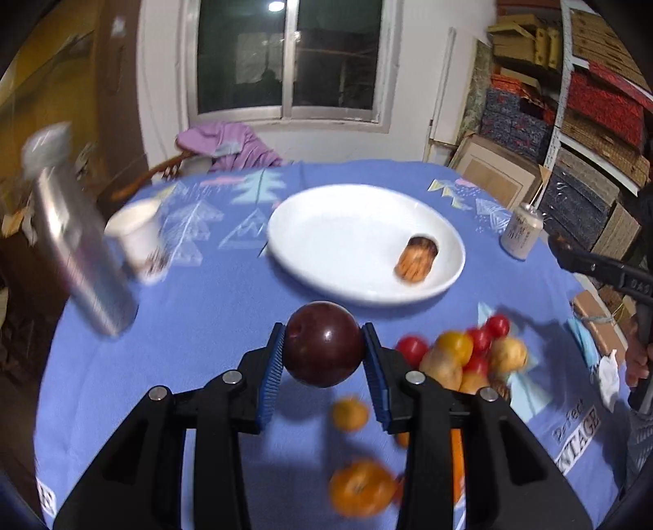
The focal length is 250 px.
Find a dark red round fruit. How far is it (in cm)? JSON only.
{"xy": [325, 343], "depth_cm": 10.1}
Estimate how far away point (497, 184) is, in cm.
107.5
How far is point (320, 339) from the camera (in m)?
0.102
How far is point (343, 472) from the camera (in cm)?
11.8
